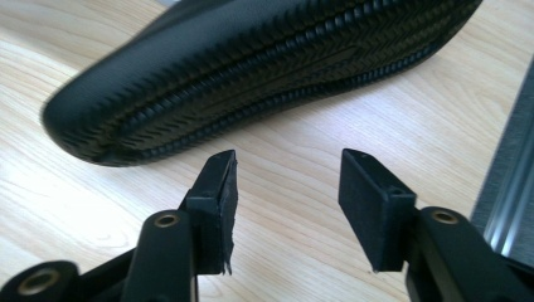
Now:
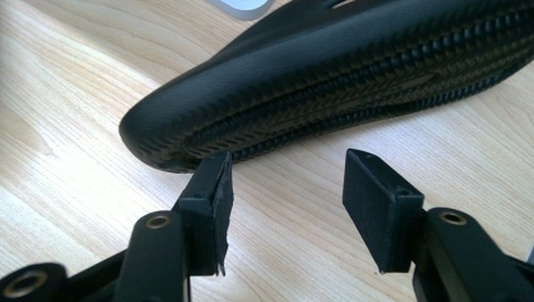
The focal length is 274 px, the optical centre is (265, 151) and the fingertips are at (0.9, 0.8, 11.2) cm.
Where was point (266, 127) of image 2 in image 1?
[196, 112]
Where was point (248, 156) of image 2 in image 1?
[190, 145]
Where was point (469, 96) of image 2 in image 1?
[404, 70]
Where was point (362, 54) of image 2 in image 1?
[280, 24]
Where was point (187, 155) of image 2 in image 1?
[121, 146]
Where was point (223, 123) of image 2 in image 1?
[147, 110]
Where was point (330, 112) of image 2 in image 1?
[260, 92]
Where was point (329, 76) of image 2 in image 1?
[253, 49]
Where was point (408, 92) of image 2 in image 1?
[337, 68]
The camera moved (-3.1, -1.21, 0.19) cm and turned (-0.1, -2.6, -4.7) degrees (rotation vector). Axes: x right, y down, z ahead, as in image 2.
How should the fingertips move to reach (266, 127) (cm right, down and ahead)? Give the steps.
Match in image 1: (196, 112)
Lens distortion: small
Without the rotation = (196, 112) rotated by (0.1, 2.6, 4.7) degrees = (212, 107)
Disparity in x = 212 - 266 = -54 px
Pixels from centre = 212 - 265 = -53 px
Depth = (focal length * move right - pixels from centre * move ahead) / disparity = (274 * (-3.1) - (-53) * 0.19) / (-54) = (-849.4 - (-10.07)) / (-54) = -839.33 / (-54) = 15.5 cm
Right of the camera = (x - centre x) * depth / focal length = (266 - 265) * 15.5 / 274 = 0.1 cm
Down from the camera = (y - centre y) * depth / focal length = (127 - 151) * 15.5 / 274 = -1.4 cm
From the fingertips = (right, down, depth) - fingertips = (0.1, -1.4, 15.5) - (0.9, 0.8, 11.2) = (-0.8, -2.2, 4.3) cm
Would closing now pinch that exact spot? no
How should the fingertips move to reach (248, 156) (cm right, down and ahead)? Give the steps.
Match in image 1: (190, 145)
Lens distortion: small
Without the rotation = (190, 145) rotated by (0.1, 2.6, 4.7) degrees = (204, 139)
Disparity in x = 204 - 248 = -44 px
Pixels from centre = 204 - 265 = -61 px
Depth = (focal length * move right - pixels from centre * move ahead) / disparity = (274 * (-3.1) - (-61) * 0.19) / (-44) = (-849.4 - (-11.59)) / (-44) = -837.81 / (-44) = 19.0 cm
Right of the camera = (x - centre x) * depth / focal length = (248 - 265) * 19.0 / 274 = -1.2 cm
Down from the camera = (y - centre y) * depth / focal length = (156 - 151) * 19.0 / 274 = 0.3 cm
From the fingertips = (right, down, depth) - fingertips = (-1.2, 0.3, 19.0) - (0.9, 0.8, 11.2) = (-2.1, -0.5, 7.8) cm
Would closing now pinch that exact spot? no
